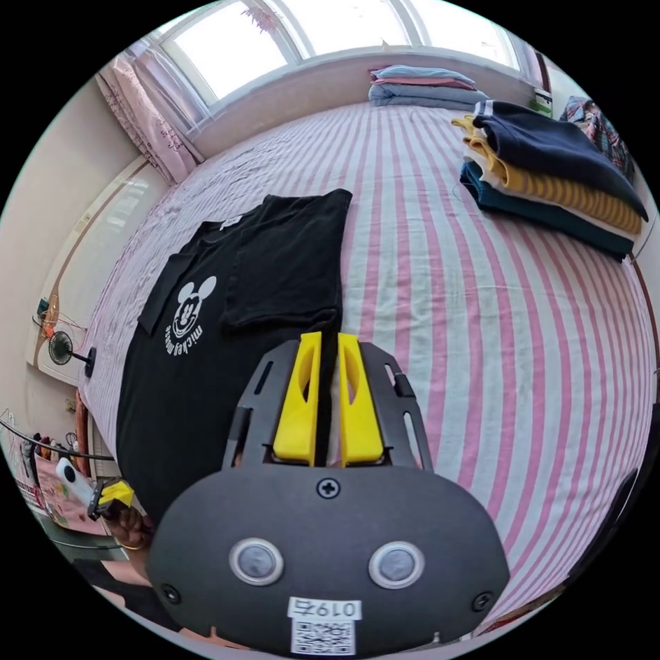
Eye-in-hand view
camera to the striped bed at column 482, row 290 distance pls -> Estimated at 5.3in.
Which lies at the greater depth: point column 158, row 279 or point column 285, row 306? -> point column 158, row 279
Can you tell if point column 446, row 302 is closer to the camera than point column 384, row 172? Write 1 for yes and 0 for no. -> 1
Please identify which of point column 168, row 348 and point column 429, row 402 is nearest the camera. -> Point column 429, row 402 is the nearer one.
